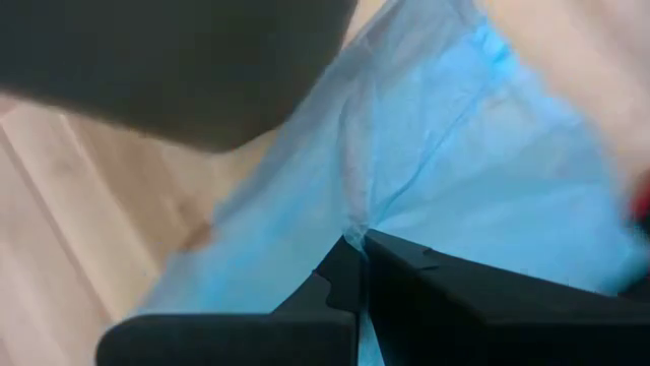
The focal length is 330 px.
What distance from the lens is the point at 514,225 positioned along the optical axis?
0.921 feet

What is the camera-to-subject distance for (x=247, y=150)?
0.29 meters

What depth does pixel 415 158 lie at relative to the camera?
28.5 cm

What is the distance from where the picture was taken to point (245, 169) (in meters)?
0.29

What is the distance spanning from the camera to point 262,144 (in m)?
0.29

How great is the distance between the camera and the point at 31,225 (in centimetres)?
27.7

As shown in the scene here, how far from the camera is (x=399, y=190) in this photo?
0.28 meters

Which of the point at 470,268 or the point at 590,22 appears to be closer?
the point at 470,268

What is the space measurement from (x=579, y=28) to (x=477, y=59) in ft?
0.35

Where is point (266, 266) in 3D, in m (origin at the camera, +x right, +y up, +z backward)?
(-0.050, -0.069, -0.276)

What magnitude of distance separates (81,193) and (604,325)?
34.5 centimetres

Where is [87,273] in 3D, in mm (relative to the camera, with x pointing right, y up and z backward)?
(-199, -74, -270)

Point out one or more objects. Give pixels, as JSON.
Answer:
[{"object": "sky-blue bag", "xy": [349, 229]}]

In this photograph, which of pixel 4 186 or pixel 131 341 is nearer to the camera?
pixel 131 341

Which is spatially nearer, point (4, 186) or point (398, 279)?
point (398, 279)

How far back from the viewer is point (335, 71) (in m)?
0.30

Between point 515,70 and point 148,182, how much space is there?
0.34m

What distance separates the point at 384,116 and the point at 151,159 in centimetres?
20.8
